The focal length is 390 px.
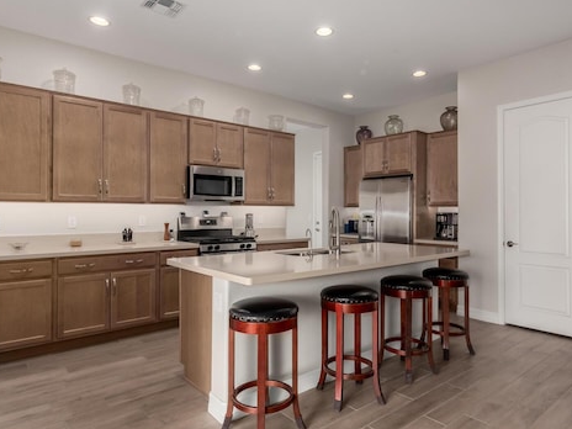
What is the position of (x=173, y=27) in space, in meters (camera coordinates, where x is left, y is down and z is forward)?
(1.04, -1.74, 3.62)

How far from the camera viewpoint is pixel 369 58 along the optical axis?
4244mm

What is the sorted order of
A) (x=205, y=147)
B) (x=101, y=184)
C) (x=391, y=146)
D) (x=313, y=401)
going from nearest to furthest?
(x=313, y=401) → (x=101, y=184) → (x=205, y=147) → (x=391, y=146)

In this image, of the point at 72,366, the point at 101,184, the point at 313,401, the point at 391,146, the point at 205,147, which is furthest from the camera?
the point at 391,146

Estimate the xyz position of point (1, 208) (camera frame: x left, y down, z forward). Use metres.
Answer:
(2.69, -0.06, 3.79)

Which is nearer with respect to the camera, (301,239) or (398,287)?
(398,287)

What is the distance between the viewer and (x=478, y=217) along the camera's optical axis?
14.5 feet

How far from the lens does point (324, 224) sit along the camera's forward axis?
679 cm

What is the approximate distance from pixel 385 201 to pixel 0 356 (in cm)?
476

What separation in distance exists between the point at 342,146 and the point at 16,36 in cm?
465

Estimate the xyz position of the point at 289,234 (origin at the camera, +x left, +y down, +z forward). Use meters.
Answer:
(-0.07, 0.38, 7.29)

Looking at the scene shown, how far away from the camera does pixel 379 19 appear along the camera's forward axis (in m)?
3.36

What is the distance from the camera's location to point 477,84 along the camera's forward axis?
4.41 meters

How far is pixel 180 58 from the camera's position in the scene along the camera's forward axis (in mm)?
4367

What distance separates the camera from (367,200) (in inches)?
236

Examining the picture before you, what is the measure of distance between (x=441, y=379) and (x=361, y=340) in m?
0.65

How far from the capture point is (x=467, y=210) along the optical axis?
14.8 feet

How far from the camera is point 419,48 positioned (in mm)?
3962

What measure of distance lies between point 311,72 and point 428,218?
8.76ft

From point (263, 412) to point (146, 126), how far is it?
3379mm

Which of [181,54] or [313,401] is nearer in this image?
[313,401]

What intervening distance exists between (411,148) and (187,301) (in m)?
3.94

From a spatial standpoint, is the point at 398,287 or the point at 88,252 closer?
the point at 398,287
